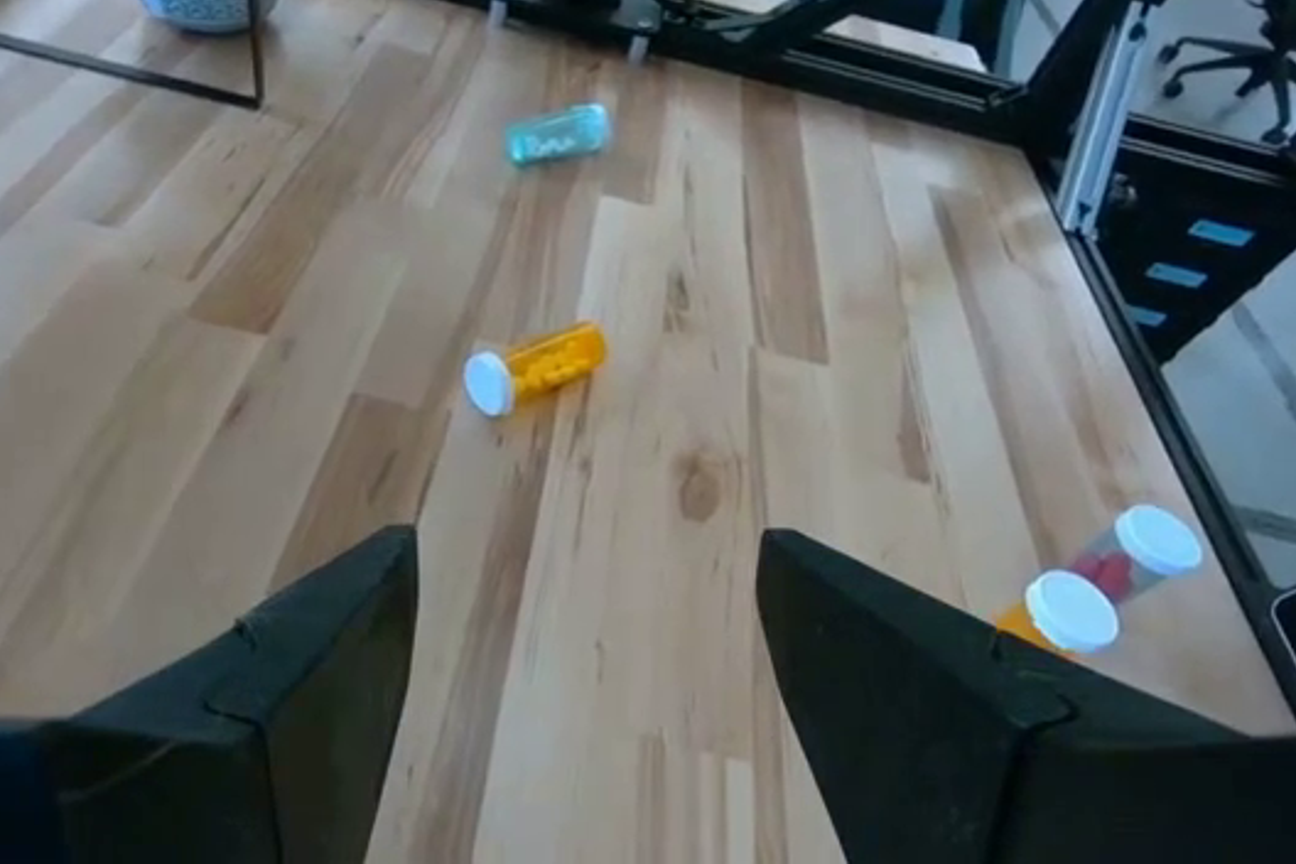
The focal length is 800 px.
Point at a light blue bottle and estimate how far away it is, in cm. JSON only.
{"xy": [560, 136], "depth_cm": 47.8}
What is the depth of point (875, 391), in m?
0.402
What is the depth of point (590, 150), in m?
0.493
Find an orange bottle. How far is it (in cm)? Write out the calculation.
Location: (555, 359)
Endpoints: (466, 392), (604, 346)
Span in pixels = sqrt((604 - 466)**2 + (392 - 346)**2) = 145 px
Physical span ~ 6.8 cm
Distance from the camera = focal length * physical span / span in pixels = 800 * 6.8 / 145 = 37.5 cm
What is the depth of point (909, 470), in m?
0.371
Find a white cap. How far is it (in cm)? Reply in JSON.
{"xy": [1154, 536], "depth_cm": 28.4}
